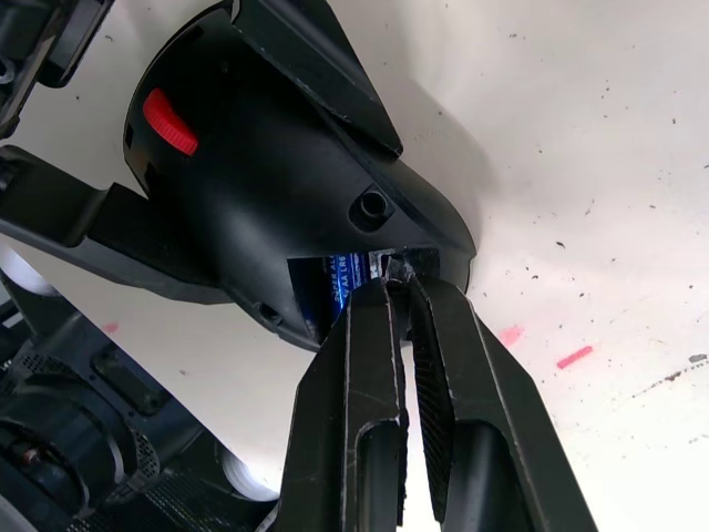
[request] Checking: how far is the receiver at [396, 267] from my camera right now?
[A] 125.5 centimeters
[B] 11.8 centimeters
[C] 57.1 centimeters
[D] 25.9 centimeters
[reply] B
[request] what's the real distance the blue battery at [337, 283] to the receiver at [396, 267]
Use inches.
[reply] 0.7 inches
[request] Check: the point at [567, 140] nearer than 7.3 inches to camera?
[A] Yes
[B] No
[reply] A
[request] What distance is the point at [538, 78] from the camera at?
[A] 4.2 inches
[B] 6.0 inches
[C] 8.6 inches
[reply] A
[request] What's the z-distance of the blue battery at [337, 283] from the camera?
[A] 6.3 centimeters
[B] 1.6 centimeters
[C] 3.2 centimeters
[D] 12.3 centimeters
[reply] D
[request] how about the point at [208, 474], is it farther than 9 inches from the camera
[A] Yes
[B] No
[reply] A
